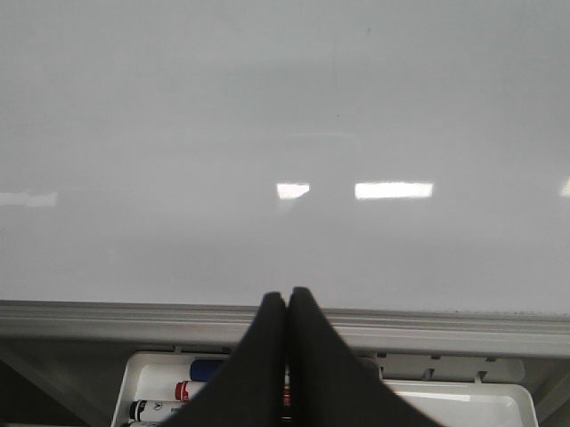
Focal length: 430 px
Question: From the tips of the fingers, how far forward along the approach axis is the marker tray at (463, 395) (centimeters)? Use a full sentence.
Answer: Moving straight along its axis, the tool tip reaches the level of the marker tray at (463, 395) after 17.1 cm.

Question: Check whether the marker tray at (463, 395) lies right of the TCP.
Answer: Yes.

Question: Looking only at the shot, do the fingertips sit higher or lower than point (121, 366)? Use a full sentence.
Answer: In the shot, the fingertips appear higher than point (121, 366).

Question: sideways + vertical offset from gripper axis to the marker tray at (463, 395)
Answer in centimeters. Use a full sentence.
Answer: Aligning the claw with the marker tray at (463, 395) in the tool frame takes 14.0 cm to the right and 19.2 cm down.

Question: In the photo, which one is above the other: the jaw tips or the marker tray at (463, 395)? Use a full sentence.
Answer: The jaw tips appear above the marker tray at (463, 395) in the photo.

